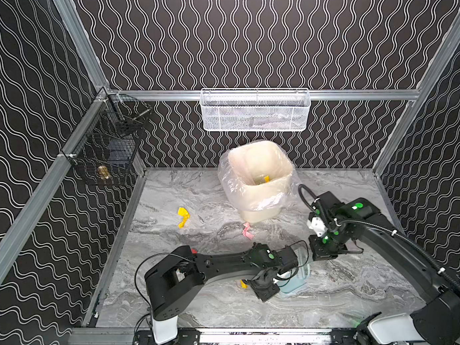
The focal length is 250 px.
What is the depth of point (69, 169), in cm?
72.0
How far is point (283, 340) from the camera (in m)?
0.774
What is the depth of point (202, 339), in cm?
77.5
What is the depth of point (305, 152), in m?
1.200
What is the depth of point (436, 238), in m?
0.871
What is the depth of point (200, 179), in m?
1.199
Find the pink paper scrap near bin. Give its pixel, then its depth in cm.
(247, 226), 100.0 cm
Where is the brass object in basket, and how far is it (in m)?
(103, 171), 0.834 m
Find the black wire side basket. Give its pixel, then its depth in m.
(105, 153), 0.947 m
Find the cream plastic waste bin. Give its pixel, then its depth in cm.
(262, 170), 104.0 cm
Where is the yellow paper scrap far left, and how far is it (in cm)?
(181, 211), 105.9 cm
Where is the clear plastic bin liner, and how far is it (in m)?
(255, 176), 1.059 m
